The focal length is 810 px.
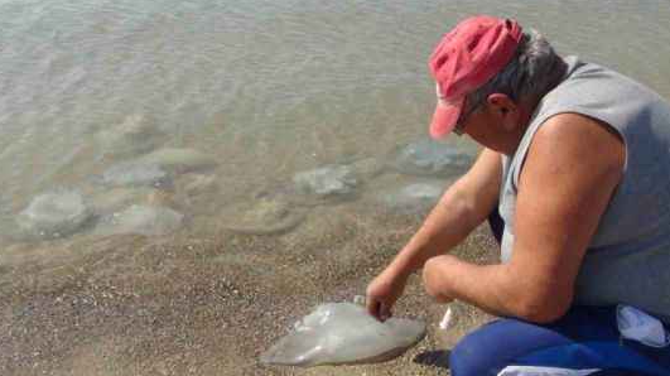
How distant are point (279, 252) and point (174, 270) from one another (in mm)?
458

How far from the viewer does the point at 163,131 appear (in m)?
4.93

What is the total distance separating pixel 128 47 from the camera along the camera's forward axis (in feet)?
20.3

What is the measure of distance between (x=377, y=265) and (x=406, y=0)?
4.11m

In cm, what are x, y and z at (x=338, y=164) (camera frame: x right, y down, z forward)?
(2, -13, 448)

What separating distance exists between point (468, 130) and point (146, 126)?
3.43m

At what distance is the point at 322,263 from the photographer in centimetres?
348

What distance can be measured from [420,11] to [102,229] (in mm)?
3749

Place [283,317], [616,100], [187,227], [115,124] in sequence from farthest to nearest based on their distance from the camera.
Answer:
[115,124], [187,227], [283,317], [616,100]

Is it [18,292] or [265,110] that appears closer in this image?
[18,292]

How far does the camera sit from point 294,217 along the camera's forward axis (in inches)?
155

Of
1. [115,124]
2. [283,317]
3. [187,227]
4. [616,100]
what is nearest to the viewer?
[616,100]

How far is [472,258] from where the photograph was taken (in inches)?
137

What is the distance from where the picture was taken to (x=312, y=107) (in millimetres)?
5143

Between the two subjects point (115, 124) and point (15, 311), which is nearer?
point (15, 311)

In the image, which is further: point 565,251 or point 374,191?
point 374,191

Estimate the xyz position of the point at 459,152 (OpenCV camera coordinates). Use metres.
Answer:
(0.71, -0.20, 4.56)

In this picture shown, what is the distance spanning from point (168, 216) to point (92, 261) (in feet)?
1.68

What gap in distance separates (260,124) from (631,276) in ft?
11.1

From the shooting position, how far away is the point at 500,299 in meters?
1.88

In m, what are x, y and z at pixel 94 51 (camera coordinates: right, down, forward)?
(-1.81, -1.03, 6.14)

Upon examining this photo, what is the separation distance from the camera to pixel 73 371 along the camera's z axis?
9.16 ft

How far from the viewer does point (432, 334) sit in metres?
2.86
